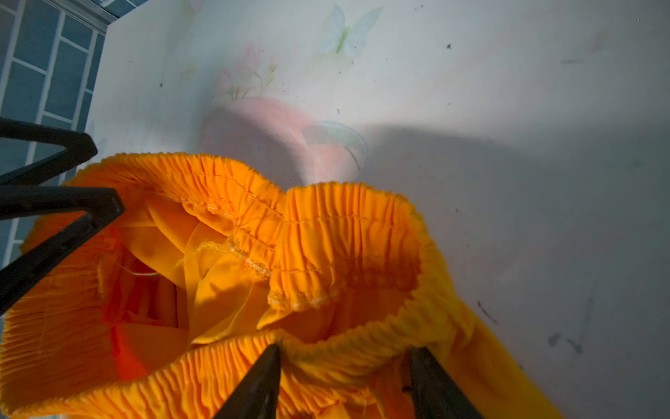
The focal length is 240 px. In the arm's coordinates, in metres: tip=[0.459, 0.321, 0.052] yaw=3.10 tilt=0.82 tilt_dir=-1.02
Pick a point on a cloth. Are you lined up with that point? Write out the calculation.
Cloth: pixel (229, 266)
Going straight down, the gripper lands at: (337, 351)
Error right in the image ≈ -0.085 m
Error up in the image ≈ 0.030 m
Image right, in the arm's axes = (cos(yaw), sin(yaw)) = (cos(3.10), sin(3.10)) = (-0.999, 0.042)
Image up, in the arm's axes = (-sin(yaw), cos(yaw)) = (-0.042, -0.999)
Move = error right × image right + error up × image up = -0.085 × (-0.999, 0.042) + 0.030 × (-0.042, -0.999) = (0.084, -0.034) m
Goal = tip + move = (0.459, 0.321) + (0.084, -0.034) = (0.543, 0.287) m
Distance to move = √(0.084² + (-0.034)²) = 0.091 m
Lined up (within 0.02 m)? 0.091 ≥ 0.02, so no
